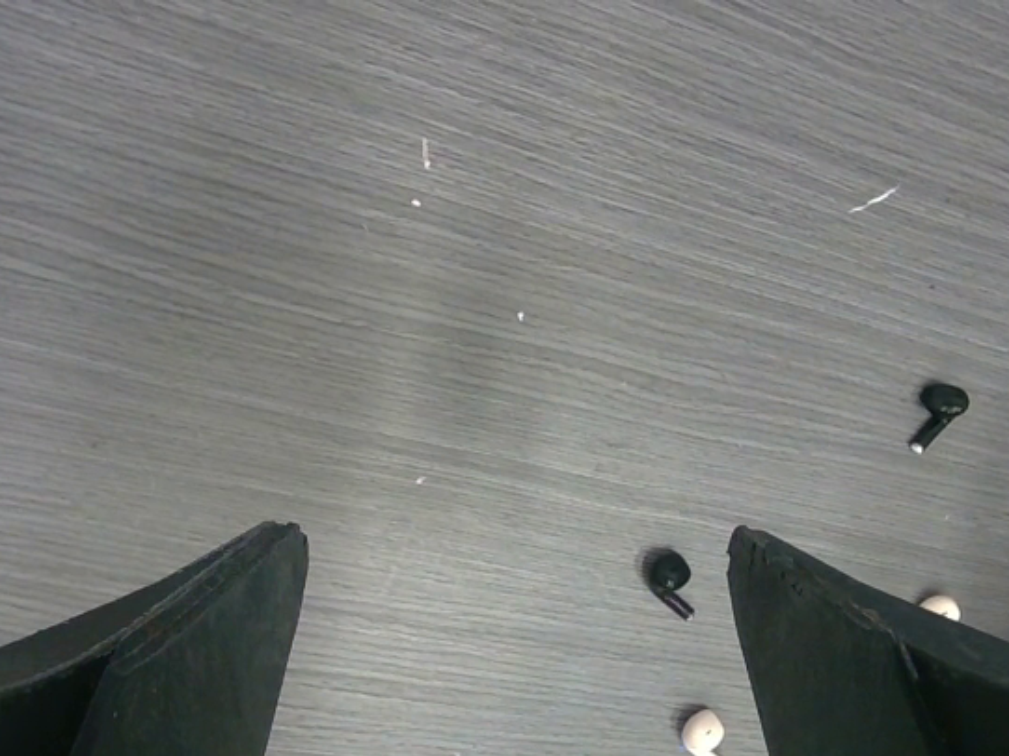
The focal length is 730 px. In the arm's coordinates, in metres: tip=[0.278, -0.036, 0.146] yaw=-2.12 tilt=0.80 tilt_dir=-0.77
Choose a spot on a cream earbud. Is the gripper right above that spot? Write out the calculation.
Cream earbud: at (702, 736)
Spot straight below the gripper: (443, 465)
Error right in the image ≈ 0.106 m
Error up in the image ≈ -0.117 m
Image right, in the arm's axes = (cos(yaw), sin(yaw)) = (cos(-2.12), sin(-2.12)) = (-0.522, -0.853)
Image up, in the arm's axes = (-sin(yaw), cos(yaw)) = (0.853, -0.522)
Move = error right · image right + error up · image up = 0.106 · (-0.522, -0.853) + (-0.117) · (0.853, -0.522) = (-0.155, -0.029) m
New position = tip + move = (0.278, -0.036) + (-0.155, -0.029) = (0.123, -0.065) m
Length of the move = √((-0.155)² + (-0.029)²) = 0.158 m
Lined up (within 0.02 m)? 0.158 ≥ 0.02, so no
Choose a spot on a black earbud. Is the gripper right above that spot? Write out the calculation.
Black earbud: at (669, 572)
Spot straight below the gripper: (443, 465)
Error right in the image ≈ 0.089 m
Error up in the image ≈ -0.044 m
Image right, in the arm's axes = (cos(yaw), sin(yaw)) = (cos(-2.12), sin(-2.12)) = (-0.522, -0.853)
Image up, in the arm's axes = (-sin(yaw), cos(yaw)) = (0.853, -0.522)
Move = error right · image right + error up · image up = 0.089 · (-0.522, -0.853) + (-0.044) · (0.853, -0.522) = (-0.084, -0.053) m
New position = tip + move = (0.278, -0.036) + (-0.084, -0.053) = (0.194, -0.089) m
Length of the move = √((-0.084)² + (-0.053)²) = 0.099 m
Lined up (within 0.02 m)? 0.099 ≥ 0.02, so no
